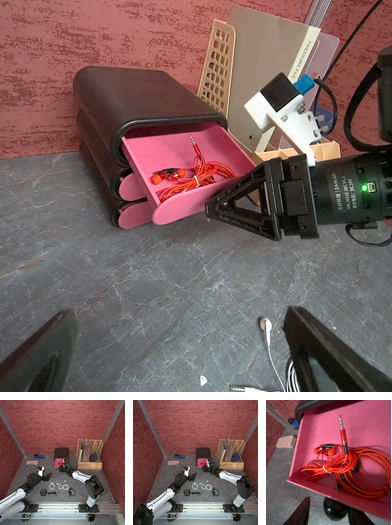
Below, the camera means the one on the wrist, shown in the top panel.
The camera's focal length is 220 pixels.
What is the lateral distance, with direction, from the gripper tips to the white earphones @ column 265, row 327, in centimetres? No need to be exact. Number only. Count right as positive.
12

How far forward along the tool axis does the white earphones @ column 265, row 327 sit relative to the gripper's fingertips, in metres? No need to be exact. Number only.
0.13

